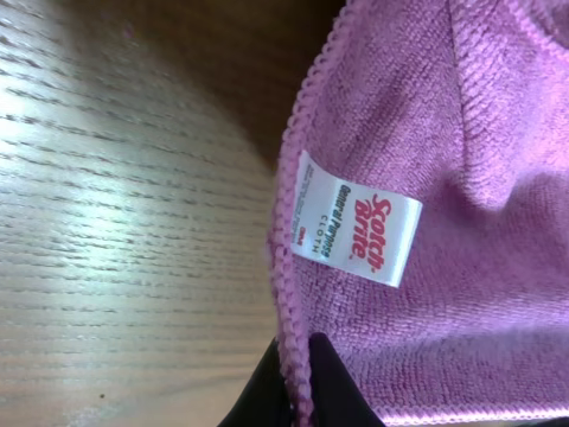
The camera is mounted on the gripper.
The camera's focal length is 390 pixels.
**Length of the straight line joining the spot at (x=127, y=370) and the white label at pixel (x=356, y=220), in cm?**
11.0

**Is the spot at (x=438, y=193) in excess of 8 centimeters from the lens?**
yes

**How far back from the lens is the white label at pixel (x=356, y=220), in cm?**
10.5

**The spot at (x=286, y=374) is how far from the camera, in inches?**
2.7

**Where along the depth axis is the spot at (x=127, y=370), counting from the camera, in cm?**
15.0

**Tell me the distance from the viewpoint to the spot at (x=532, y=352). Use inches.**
5.7

